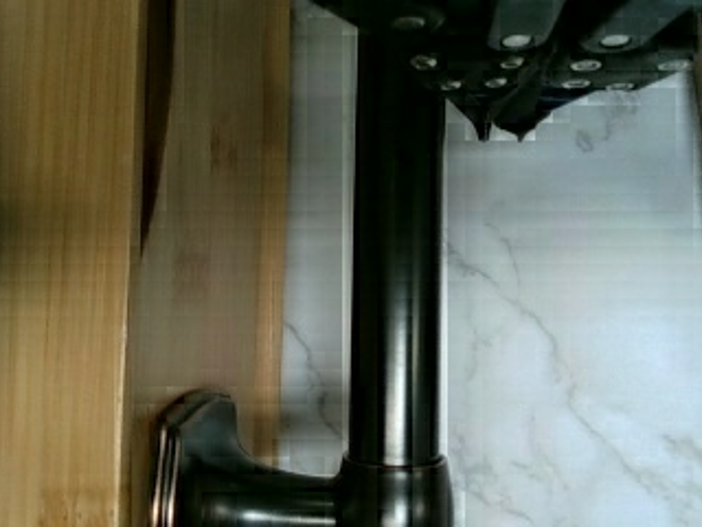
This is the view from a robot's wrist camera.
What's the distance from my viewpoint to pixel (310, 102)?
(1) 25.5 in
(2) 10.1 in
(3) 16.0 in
2
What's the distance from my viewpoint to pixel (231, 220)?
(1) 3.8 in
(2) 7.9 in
2
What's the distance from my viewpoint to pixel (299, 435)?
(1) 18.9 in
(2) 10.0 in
2
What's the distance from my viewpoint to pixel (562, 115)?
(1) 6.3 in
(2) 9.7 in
2
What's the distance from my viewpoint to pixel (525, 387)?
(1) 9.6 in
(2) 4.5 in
1
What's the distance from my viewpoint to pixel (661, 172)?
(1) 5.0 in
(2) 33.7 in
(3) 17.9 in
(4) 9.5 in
4
